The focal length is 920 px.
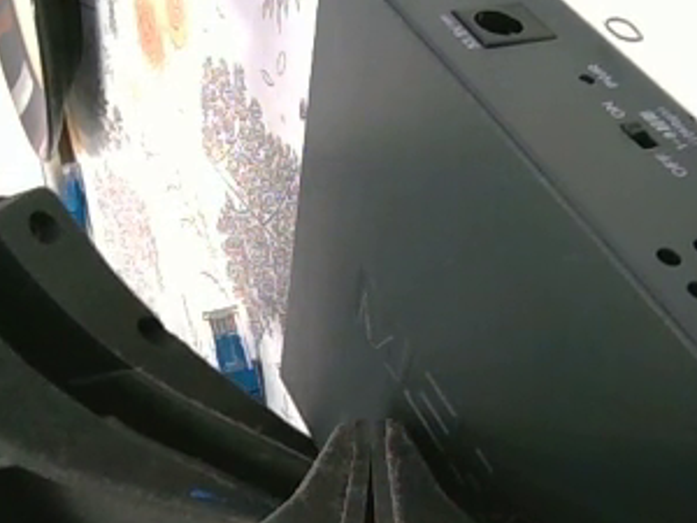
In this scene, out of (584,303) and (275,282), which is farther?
(275,282)

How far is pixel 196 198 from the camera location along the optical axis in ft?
1.086

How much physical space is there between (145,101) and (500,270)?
11.41 inches

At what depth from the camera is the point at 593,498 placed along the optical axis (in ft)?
0.331

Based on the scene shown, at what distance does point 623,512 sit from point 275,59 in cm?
16.3

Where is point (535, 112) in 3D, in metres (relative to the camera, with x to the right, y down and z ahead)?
(0.022, -0.017, 0.106)

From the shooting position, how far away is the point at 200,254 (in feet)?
1.130

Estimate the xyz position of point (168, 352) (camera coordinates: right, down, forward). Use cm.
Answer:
(-3.8, 2.0, 19.6)

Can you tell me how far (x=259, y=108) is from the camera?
0.821 feet

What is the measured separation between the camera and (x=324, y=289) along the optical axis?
0.544ft

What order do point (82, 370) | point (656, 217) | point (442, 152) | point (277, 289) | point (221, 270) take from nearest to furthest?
1. point (656, 217)
2. point (442, 152)
3. point (82, 370)
4. point (277, 289)
5. point (221, 270)

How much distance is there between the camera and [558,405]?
4.10 inches

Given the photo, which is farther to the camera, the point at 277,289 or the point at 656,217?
the point at 277,289

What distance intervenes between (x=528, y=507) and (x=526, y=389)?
0.054 feet

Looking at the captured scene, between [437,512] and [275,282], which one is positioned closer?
[437,512]

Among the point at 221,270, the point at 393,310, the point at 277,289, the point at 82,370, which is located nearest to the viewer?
the point at 393,310

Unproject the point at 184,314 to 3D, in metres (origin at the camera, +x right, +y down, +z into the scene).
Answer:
(-0.070, 0.023, 0.394)

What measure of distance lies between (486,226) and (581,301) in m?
0.018

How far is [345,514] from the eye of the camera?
3.97 inches

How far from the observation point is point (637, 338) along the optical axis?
0.089 m

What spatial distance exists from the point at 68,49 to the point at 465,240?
1.242 ft

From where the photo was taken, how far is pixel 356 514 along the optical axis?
0.334ft

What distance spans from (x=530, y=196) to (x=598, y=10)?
3.5cm
